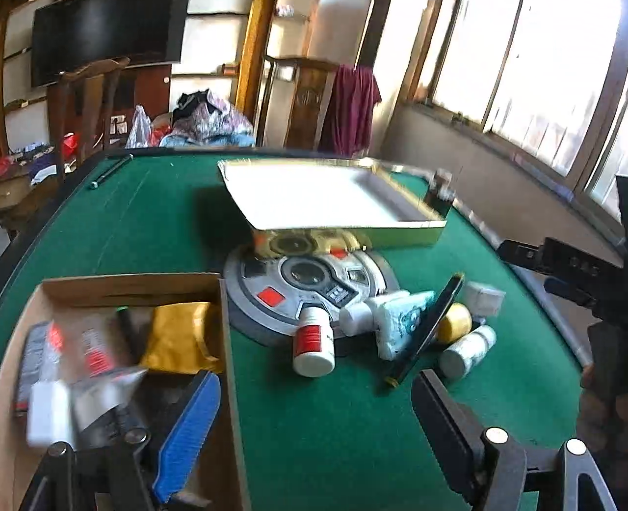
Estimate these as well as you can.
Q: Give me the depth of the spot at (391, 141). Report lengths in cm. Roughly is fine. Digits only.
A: 205
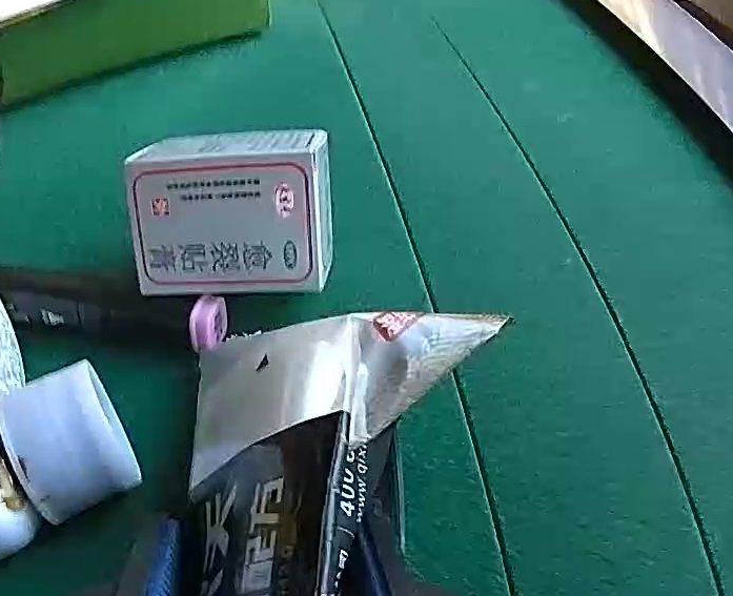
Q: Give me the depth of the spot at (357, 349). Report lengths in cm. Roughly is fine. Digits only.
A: 11
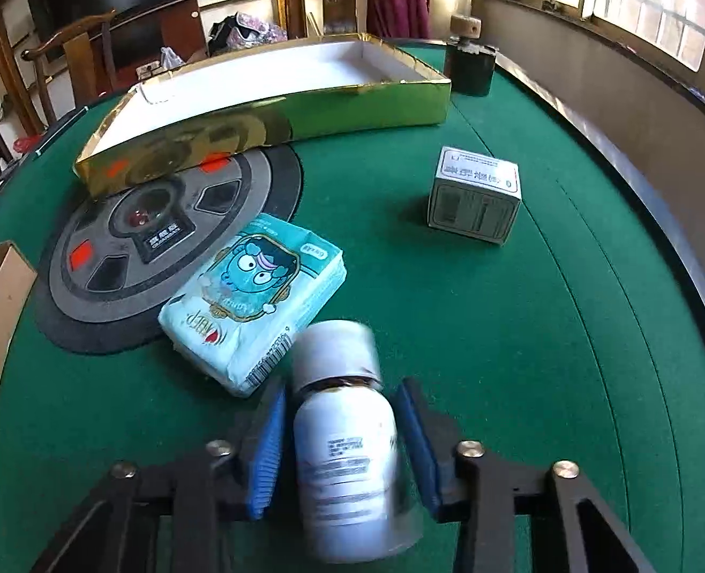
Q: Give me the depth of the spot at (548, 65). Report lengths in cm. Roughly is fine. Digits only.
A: 94
